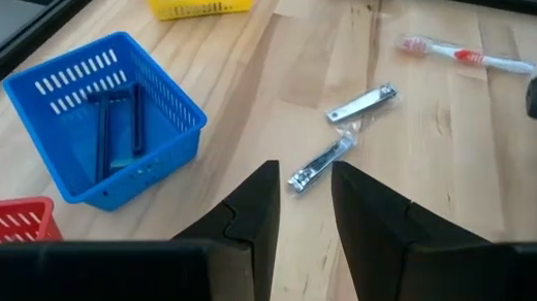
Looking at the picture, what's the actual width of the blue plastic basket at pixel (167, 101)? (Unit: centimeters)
11.4
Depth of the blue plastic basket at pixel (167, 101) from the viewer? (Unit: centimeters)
31.3
